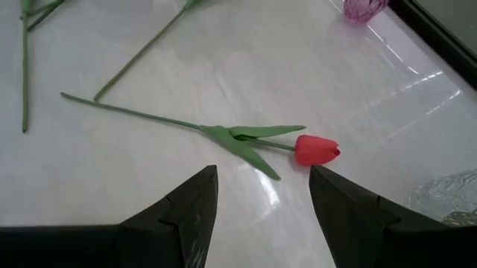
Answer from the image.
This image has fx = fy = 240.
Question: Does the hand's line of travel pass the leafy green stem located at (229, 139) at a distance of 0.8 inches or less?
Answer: No.

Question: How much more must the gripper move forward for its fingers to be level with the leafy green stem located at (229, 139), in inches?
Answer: 6.2 inches in the pointing direction.

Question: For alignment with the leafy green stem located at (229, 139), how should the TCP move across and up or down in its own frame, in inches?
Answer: Go 1.0 inches left and 1.7 inches down.

